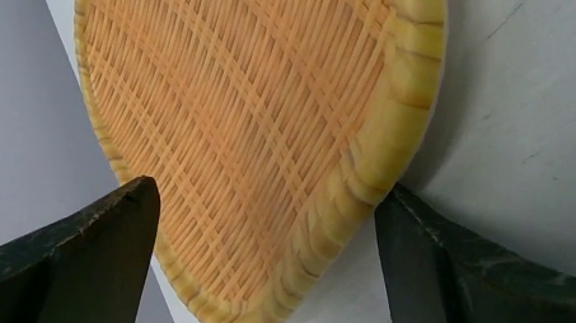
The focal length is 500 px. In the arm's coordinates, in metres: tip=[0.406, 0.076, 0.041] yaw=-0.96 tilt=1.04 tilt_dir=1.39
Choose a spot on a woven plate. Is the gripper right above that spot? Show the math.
Woven plate: pixel (260, 6)
Going straight down, the gripper lands at: (300, 182)
Error right in the image ≈ -0.028 m
Error up in the image ≈ 0.054 m
Image right, in the arm's axes = (cos(yaw), sin(yaw)) = (cos(-0.96), sin(-0.96)) = (0.574, -0.819)
Image up, in the arm's axes = (-sin(yaw), cos(yaw)) = (0.819, 0.574)
Move = error right × image right + error up × image up = -0.028 × (0.574, -0.819) + 0.054 × (0.819, 0.574) = (0.028, 0.054) m
Goal = tip + move = (0.406, 0.076) + (0.028, 0.054) = (0.434, 0.130) m
Length of the move = √(0.028² + 0.054²) = 0.061 m
Lined up (within 0.02 m)? 0.061 ≥ 0.02, so no
